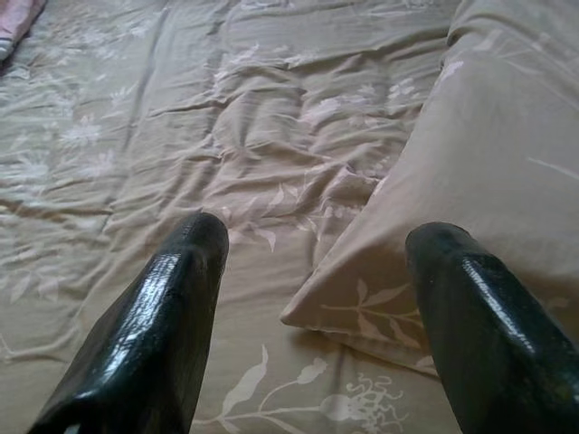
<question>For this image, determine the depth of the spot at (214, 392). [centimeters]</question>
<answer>About 35.5 cm</answer>
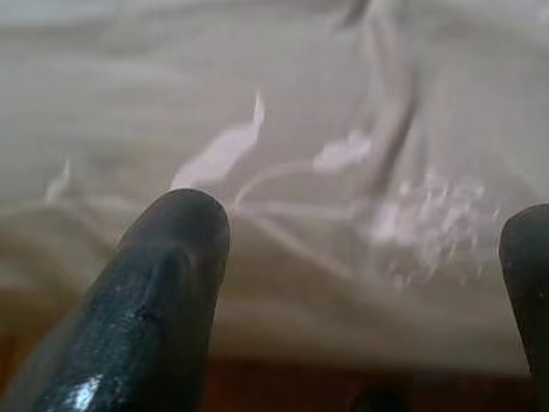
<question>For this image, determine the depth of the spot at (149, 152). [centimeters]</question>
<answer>About 30.4 cm</answer>
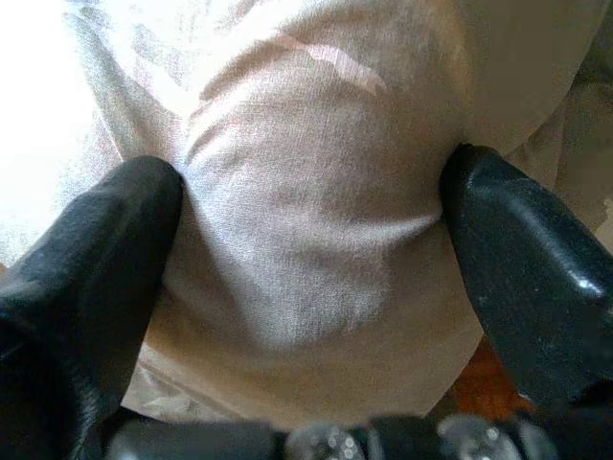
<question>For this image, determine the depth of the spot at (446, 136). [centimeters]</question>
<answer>About 8.5 cm</answer>
